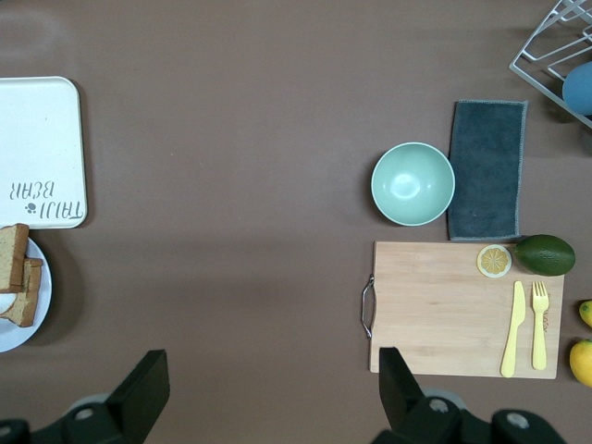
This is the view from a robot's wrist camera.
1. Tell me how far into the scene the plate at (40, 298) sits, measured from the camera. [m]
It's roughly 0.621 metres from the lens.
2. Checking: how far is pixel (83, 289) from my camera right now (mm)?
Estimated at 653 millimetres.
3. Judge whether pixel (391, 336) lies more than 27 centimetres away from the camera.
Yep.
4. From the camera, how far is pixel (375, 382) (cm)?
Depth: 64.7 centimetres.
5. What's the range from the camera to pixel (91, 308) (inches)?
Maybe 25.8 inches.
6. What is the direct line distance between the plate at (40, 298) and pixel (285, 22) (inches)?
Somewhere around 25.2 inches.
